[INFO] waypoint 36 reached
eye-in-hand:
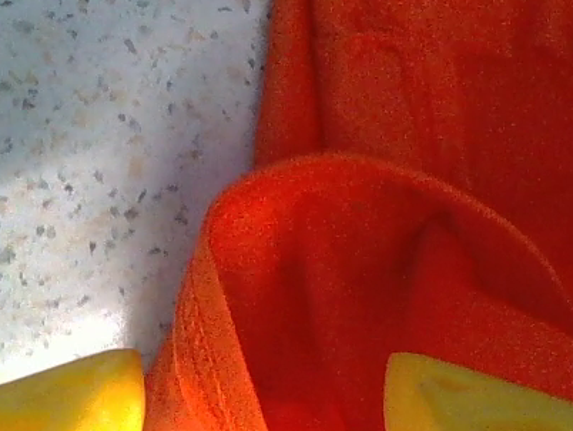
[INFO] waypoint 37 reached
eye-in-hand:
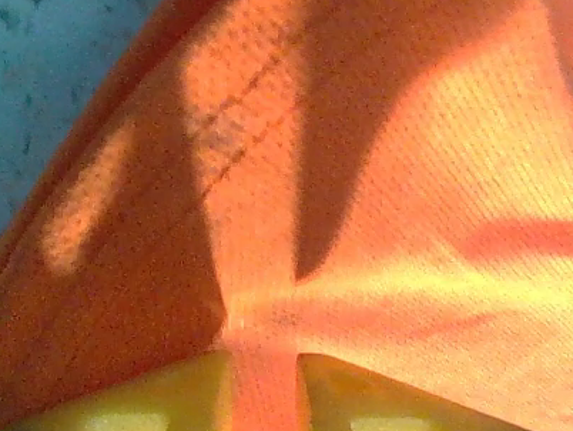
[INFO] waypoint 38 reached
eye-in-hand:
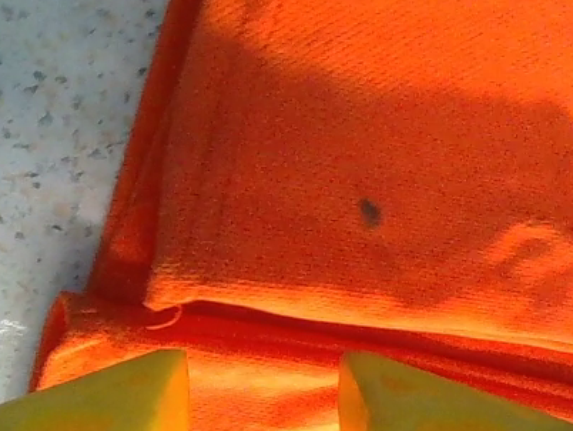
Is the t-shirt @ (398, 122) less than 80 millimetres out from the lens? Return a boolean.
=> False
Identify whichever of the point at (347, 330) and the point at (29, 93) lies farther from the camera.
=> The point at (347, 330)
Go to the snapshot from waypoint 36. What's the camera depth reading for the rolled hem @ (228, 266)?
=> 126 millimetres
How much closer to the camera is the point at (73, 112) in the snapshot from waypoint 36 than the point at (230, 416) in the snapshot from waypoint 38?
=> 40 millimetres
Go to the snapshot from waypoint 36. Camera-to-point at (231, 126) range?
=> 134 millimetres
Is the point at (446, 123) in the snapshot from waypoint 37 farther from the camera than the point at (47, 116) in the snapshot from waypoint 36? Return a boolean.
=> False
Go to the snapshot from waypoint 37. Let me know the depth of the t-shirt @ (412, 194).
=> 91 millimetres
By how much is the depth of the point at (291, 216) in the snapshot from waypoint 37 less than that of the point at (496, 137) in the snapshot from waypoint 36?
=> 71 millimetres
